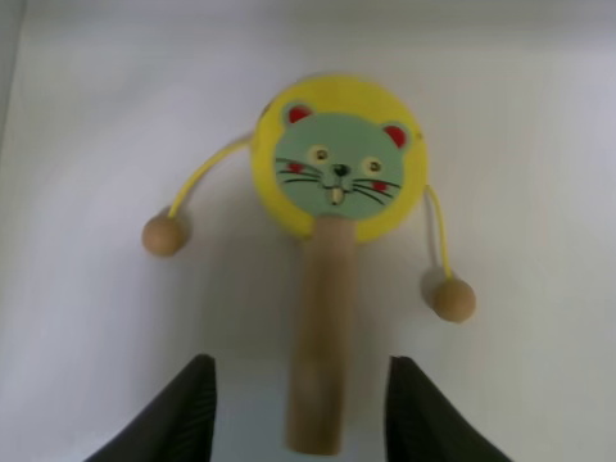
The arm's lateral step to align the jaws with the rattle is 17 millimetres to the right.
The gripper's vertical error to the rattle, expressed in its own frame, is 39 millimetres up.
